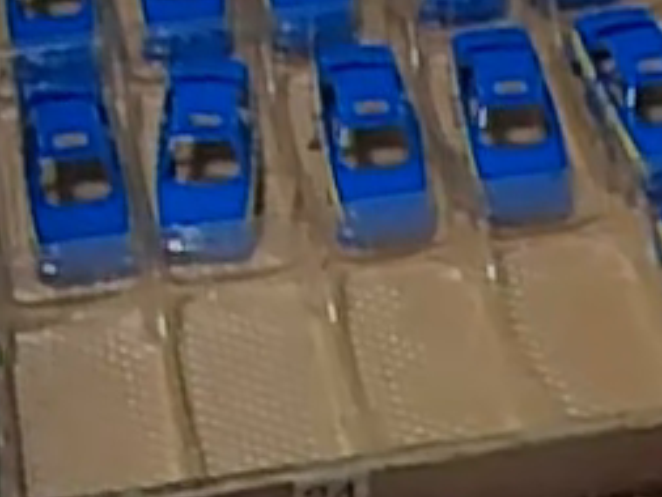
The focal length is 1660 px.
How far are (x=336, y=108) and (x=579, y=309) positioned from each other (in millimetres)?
173

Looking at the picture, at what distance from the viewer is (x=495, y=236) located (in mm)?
855

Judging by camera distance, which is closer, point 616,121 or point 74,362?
point 74,362

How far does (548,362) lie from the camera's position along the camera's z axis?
80.2cm

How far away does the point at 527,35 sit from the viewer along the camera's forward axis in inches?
36.85

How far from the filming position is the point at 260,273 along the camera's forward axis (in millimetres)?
848

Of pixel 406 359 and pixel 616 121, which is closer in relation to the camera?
pixel 406 359

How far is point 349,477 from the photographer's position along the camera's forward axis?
717mm

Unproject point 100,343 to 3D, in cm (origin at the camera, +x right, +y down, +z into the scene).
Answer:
(-11.3, 4.7, 81.1)

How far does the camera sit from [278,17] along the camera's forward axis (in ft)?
3.091

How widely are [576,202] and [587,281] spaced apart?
4.7cm

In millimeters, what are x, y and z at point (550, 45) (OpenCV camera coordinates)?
(124, -114, 944)

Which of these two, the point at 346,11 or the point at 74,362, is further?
the point at 346,11

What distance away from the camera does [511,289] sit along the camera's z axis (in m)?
0.831

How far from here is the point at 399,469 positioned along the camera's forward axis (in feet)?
2.361

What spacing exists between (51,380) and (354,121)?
0.708 ft

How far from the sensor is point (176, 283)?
836 mm

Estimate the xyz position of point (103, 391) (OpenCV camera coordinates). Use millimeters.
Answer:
(-110, 69, 800)

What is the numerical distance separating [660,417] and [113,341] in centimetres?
26.4

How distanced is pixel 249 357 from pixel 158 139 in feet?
0.482

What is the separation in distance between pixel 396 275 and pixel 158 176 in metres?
0.139
